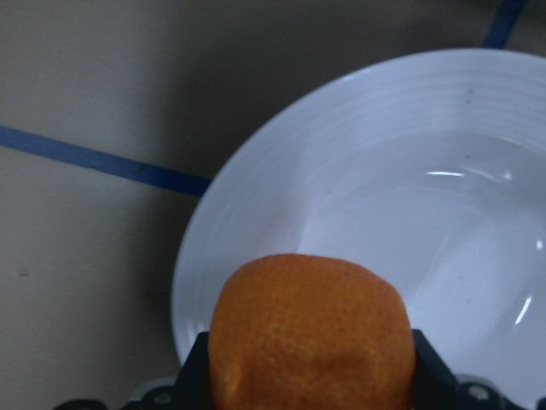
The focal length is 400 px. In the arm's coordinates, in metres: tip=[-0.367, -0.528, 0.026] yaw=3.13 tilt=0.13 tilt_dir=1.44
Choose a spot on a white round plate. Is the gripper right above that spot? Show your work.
White round plate: at (404, 170)
Going straight down, the gripper lands at: (300, 294)
Offset right in the image ≈ 0.045 m
Offset up in the image ≈ 0.068 m
Image right, in the arm's axes = (cos(yaw), sin(yaw)) = (cos(3.13), sin(3.13)) = (-1.000, 0.012)
Image up, in the arm's axes = (-sin(yaw), cos(yaw)) = (-0.012, -1.000)
Move = offset right × image right + offset up × image up = 0.045 × (-1.000, 0.012) + 0.068 × (-0.012, -1.000) = (-0.046, -0.067) m
New position = tip + move = (-0.367, -0.528) + (-0.046, -0.067) = (-0.413, -0.595) m
Length of the move = √((-0.046)² + (-0.067)²) = 0.081 m
Lined up (within 0.02 m)? 0.081 ≥ 0.02, so no
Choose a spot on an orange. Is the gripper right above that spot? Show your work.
Orange: at (311, 330)
Going straight down, the gripper lands at: (300, 294)
Offset right in the image ≈ 0.000 m
Offset up in the image ≈ 0.029 m, ignoring height (the point only appears below the landing spot because of the viewpoint)
Image right, in the arm's axes = (cos(yaw), sin(yaw)) = (cos(3.13), sin(3.13)) = (-1.000, 0.012)
Image up, in the arm's axes = (-sin(yaw), cos(yaw)) = (-0.012, -1.000)
Move = offset right × image right + offset up × image up = 0.000 × (-1.000, 0.012) + 0.029 × (-0.012, -1.000) = (0.000, -0.029) m
New position = tip + move = (-0.367, -0.528) + (0.000, -0.029) = (-0.367, -0.557) m
Length of the move = √(0.000² + (-0.029)²) = 0.029 m
Lined up (within 0.02 m)? 0.029 ≥ 0.02, so no
